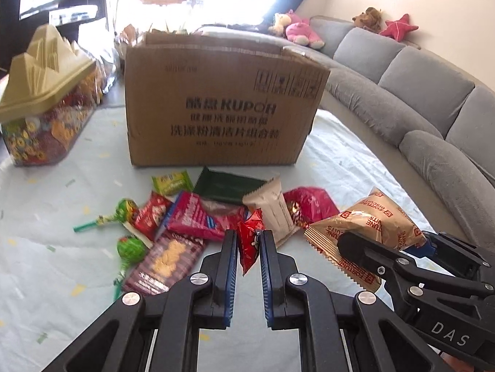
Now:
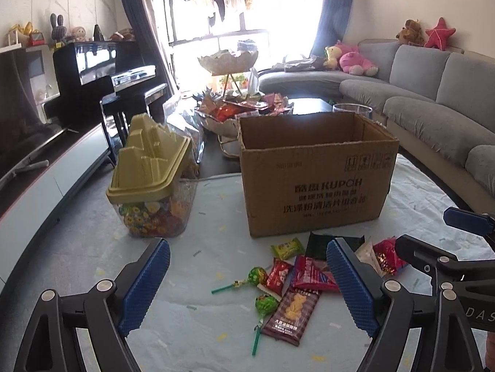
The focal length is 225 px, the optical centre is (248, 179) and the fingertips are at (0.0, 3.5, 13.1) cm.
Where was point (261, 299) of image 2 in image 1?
[123, 241]
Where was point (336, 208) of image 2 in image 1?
[240, 140]
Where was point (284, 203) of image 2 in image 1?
[172, 121]
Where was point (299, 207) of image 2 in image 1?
[191, 130]
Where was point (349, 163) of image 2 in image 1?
[261, 81]
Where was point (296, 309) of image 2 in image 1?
[170, 261]
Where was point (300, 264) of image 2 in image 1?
[183, 202]
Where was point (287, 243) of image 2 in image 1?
[172, 175]
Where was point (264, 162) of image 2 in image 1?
[149, 61]
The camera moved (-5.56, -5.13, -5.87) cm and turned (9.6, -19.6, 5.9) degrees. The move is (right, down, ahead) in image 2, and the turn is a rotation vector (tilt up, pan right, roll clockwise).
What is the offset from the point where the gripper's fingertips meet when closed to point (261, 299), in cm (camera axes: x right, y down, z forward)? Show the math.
Match in image 1: (123, 241)
Lens distortion: too large to triangulate
Depth: about 23.6 cm
Right of the camera: about 1.6 cm
Down from the camera: about 14.0 cm
From the fingertips = (right, down, depth) - fingertips = (1.6, 14.0, 23.6) - (0.0, 3.5, 13.1) = (1.6, 10.5, 10.5) cm
Would the fingertips close on that exact spot? no
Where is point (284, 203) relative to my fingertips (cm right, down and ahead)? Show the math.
Match in image 1: (172, 121)
Lens distortion: too large to triangulate
Depth: about 31.3 cm
Right of the camera: about 5.2 cm
Down from the camera: about 3.4 cm
From the fingertips = (right, down, depth) - fingertips = (5.2, 3.4, 31.3) - (0.0, 3.5, 13.1) = (5.2, -0.1, 18.2) cm
Would the fingertips close on that exact spot? no
